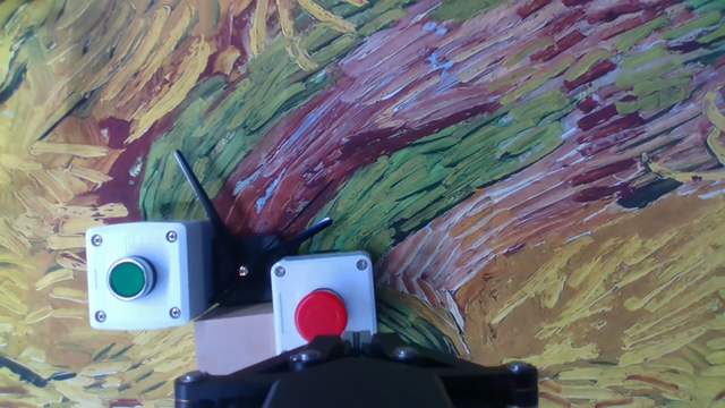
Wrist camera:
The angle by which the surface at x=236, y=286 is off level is 4°.
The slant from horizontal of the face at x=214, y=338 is 4°.
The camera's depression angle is 89°.
